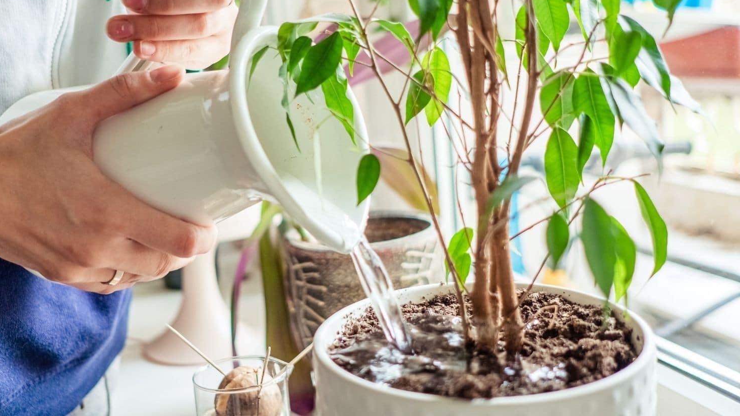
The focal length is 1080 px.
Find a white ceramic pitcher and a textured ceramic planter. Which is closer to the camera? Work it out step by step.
White ceramic pitcher: pixel (232, 131), depth ≈ 62.1 cm
Textured ceramic planter: pixel (337, 273), depth ≈ 93.8 cm
Comparison: 62.1 < 93.8
Closer to the camera: white ceramic pitcher
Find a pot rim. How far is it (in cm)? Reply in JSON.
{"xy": [514, 400], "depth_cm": 55.9}
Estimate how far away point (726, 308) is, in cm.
95.3
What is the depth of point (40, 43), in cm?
90.9
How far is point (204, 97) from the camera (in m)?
0.637
